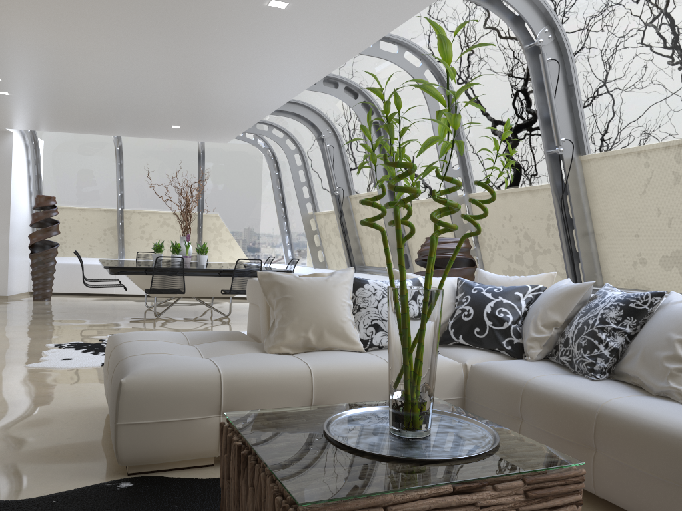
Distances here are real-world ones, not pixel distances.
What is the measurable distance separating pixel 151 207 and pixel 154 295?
159 inches

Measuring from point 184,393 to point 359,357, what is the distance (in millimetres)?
980

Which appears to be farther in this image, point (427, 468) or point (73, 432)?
point (73, 432)

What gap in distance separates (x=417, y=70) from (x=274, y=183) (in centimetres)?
610

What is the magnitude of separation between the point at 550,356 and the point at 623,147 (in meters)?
2.13

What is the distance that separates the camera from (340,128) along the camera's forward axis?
882 centimetres

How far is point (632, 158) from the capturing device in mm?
4429

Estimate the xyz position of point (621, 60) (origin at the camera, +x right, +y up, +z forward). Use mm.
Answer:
(2082, 1450, 4380)

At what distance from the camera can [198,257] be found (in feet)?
29.7

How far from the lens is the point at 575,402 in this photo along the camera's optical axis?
2616 mm

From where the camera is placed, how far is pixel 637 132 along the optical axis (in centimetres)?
442

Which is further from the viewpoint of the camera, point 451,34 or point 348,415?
point 451,34

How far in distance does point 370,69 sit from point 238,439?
5.67 metres

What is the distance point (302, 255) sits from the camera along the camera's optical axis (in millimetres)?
11991

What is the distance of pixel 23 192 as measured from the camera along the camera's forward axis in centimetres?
1084

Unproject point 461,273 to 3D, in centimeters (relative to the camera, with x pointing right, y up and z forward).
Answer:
(109, -17, 533)

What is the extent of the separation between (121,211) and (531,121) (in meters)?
8.82

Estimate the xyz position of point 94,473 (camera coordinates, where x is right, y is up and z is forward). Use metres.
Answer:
(-1.13, -1.00, 2.70)

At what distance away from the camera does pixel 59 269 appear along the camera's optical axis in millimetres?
11325

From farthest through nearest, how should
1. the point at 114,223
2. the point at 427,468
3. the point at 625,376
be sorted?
the point at 114,223 → the point at 625,376 → the point at 427,468

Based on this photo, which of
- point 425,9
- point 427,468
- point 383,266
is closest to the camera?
point 427,468

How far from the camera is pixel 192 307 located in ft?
33.0
